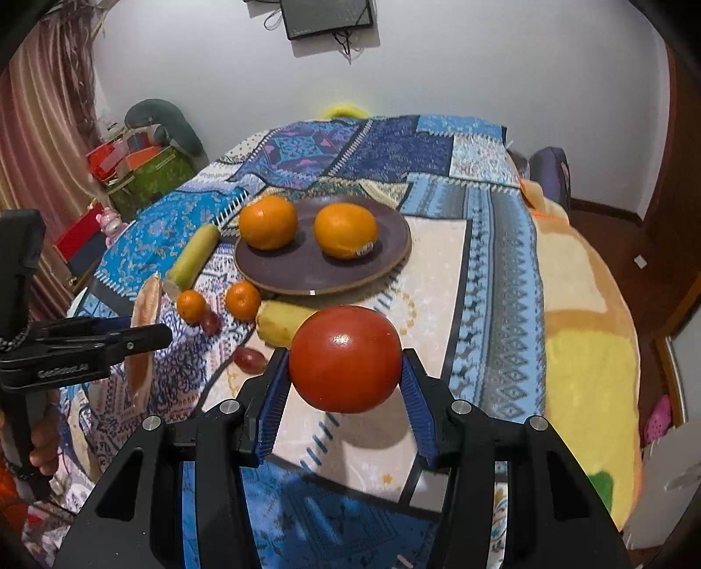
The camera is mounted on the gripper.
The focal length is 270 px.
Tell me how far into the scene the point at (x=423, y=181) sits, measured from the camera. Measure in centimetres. Relative to the camera, the point at (x=423, y=181) sits at a depth of 39.2 centimetres.
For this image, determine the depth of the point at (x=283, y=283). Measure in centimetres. Seen from the camera, the point at (x=283, y=283) lies at a depth of 25.0 centimetres.
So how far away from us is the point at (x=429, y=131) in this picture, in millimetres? Measured from the camera, the point at (x=429, y=131) is 464 millimetres away.
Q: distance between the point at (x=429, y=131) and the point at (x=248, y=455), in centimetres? The point at (x=429, y=131) and the point at (x=248, y=455) are 58.2 centimetres apart.
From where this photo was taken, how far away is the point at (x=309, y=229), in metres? The depth of the point at (x=309, y=229) is 0.324 metres.
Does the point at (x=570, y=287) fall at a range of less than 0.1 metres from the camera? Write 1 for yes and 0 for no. 0
